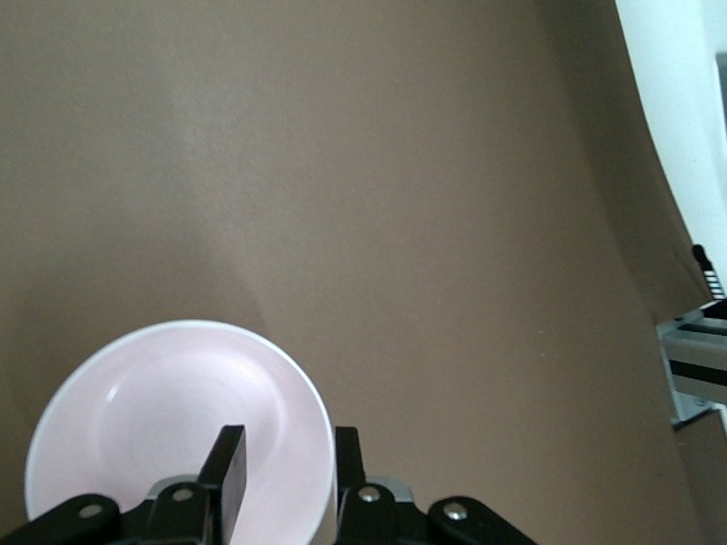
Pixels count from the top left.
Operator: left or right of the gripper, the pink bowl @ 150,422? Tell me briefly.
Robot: The pink bowl @ 150,422 lies to the gripper's left.
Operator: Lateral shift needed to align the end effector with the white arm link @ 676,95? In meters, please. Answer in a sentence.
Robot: The lateral shift required before the jaws line up with the white arm link @ 676,95 is 0.250m right.
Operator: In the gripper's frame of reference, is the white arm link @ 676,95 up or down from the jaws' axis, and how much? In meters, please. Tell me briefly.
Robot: It's 0.163m up.
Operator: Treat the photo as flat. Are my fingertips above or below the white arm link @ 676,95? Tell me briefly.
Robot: The fingertips appear below the white arm link @ 676,95 in the photo.
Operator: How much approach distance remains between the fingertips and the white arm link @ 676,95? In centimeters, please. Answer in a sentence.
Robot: The gripper's remaining advance to be level with the white arm link @ 676,95 is 18.4cm.
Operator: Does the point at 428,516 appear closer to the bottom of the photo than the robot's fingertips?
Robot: Yes.
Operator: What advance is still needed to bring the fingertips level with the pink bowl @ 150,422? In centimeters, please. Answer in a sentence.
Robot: The along-axis distance from the fingertips to the pink bowl @ 150,422 works out to 6.6cm.
